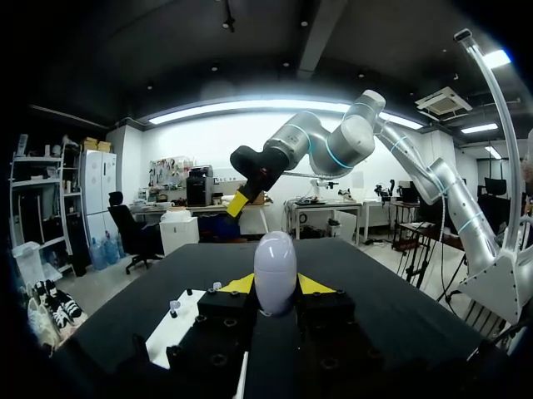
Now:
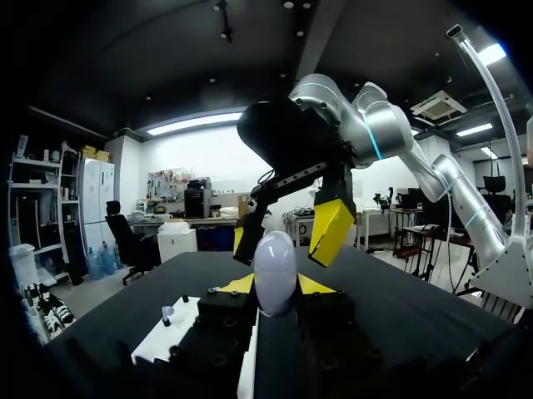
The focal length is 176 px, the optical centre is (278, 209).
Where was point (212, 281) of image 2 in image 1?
[215, 275]
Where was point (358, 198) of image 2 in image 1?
[359, 189]
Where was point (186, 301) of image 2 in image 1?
[190, 294]
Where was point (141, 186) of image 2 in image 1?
[144, 174]
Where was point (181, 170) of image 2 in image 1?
[183, 158]
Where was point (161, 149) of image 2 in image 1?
[164, 137]
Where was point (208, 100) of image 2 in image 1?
[210, 90]
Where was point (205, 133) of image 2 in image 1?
[207, 121]
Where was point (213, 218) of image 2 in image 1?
[215, 205]
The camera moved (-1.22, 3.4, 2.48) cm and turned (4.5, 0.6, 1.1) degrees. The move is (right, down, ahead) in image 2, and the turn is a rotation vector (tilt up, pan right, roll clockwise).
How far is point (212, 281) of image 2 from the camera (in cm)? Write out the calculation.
In image 1: (215, 275)
Lens distortion: too large to triangulate
Depth ≈ 38.1 cm
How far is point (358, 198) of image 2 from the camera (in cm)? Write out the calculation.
In image 1: (359, 189)
Lens distortion: too large to triangulate
Depth ≈ 265.3 cm
